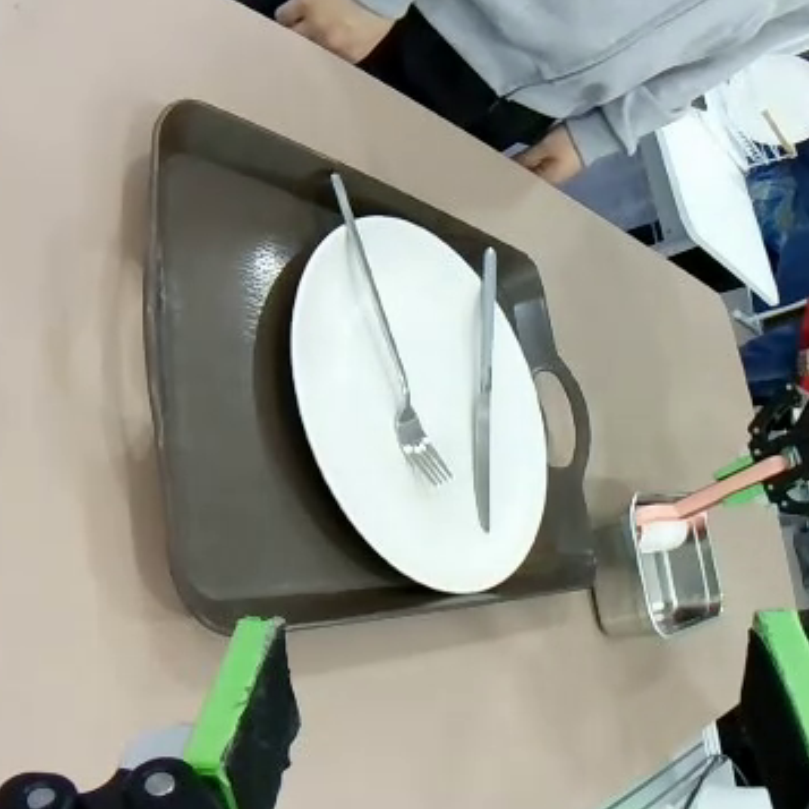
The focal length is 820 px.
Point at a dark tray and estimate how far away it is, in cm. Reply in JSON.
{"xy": [261, 540], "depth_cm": 41.0}
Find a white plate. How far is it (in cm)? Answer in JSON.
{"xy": [422, 529], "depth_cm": 50.4}
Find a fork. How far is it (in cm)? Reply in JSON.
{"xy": [415, 449], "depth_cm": 51.6}
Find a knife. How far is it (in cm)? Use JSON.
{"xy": [488, 279], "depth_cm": 62.0}
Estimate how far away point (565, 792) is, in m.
0.574
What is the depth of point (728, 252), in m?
1.498
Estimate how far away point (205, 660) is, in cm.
36.3
